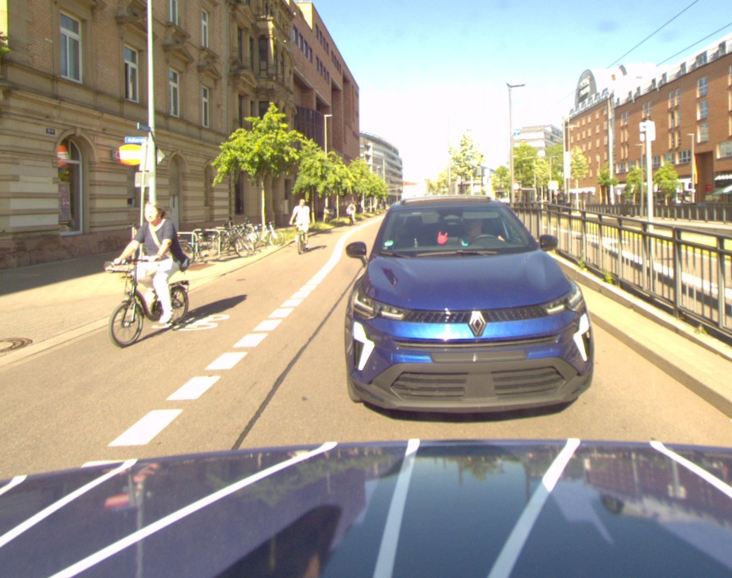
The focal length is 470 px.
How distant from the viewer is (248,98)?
2716 centimetres

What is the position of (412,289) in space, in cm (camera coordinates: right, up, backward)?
(36, 1, -349)

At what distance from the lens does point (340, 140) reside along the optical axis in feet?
201

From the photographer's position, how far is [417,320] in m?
3.03

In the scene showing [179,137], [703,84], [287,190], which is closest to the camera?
[179,137]

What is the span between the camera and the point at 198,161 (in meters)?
22.2

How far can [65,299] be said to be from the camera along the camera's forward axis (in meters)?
9.78

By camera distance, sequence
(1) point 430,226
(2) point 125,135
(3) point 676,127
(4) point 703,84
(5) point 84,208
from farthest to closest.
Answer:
(3) point 676,127, (4) point 703,84, (2) point 125,135, (5) point 84,208, (1) point 430,226

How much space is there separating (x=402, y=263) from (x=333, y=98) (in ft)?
173

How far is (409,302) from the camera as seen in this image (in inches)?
129

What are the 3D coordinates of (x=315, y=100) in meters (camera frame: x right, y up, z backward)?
(-4.82, 18.41, -44.62)

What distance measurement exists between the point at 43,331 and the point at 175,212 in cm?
1515

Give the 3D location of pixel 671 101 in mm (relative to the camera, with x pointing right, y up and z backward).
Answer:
(41582, 25011, -56560)

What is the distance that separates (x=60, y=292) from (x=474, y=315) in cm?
1021

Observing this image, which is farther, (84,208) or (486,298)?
(84,208)

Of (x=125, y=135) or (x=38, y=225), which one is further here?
(x=125, y=135)

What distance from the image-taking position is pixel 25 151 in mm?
12982

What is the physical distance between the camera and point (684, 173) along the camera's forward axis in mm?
56907

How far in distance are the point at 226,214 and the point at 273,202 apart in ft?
22.0

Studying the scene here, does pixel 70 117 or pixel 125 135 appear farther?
pixel 125 135

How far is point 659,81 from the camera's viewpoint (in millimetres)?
59109

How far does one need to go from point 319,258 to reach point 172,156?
362 inches

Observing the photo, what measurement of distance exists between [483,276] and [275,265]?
35.6 ft
